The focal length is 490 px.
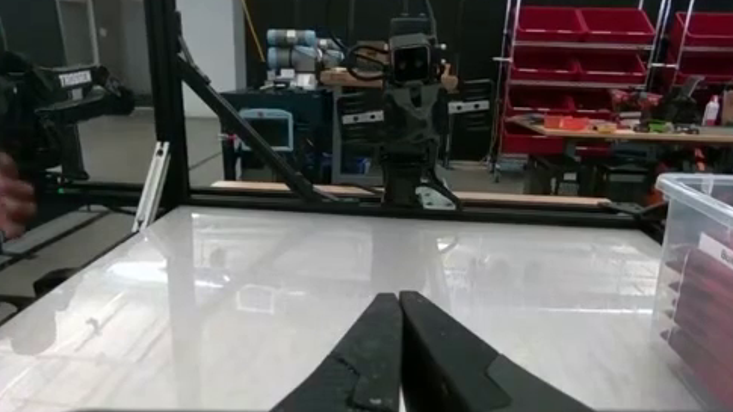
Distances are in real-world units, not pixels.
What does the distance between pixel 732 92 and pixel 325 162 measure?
2.507m

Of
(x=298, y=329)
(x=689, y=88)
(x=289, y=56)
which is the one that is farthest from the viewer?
(x=689, y=88)

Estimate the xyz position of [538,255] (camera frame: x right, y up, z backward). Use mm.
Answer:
(215, -63, -616)

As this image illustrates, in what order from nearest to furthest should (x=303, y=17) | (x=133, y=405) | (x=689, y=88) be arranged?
(x=133, y=405) < (x=689, y=88) < (x=303, y=17)

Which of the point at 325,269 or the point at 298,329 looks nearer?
the point at 298,329

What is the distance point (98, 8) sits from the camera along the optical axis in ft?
10.961

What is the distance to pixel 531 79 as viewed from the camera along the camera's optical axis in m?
3.807

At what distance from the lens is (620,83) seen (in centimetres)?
372.6

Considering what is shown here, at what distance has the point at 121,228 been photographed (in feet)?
2.349

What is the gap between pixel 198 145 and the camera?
3.905 meters

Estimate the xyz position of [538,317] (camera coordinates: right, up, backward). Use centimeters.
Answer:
(16.5, -10.7, -46.8)

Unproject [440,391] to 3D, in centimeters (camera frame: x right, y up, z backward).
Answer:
(1.1, -2.7, -7.0)

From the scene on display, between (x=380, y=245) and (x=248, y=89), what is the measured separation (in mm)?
2301

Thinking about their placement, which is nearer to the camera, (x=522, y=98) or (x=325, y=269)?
(x=325, y=269)

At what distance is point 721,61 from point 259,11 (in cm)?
390.9

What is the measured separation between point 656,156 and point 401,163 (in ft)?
8.953

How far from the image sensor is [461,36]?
4001mm

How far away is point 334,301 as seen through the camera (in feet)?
1.578

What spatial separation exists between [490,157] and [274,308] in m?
3.682

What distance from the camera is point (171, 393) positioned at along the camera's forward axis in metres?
0.336

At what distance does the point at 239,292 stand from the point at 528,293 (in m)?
0.301

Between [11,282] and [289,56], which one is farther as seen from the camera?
[289,56]

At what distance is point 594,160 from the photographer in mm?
2806
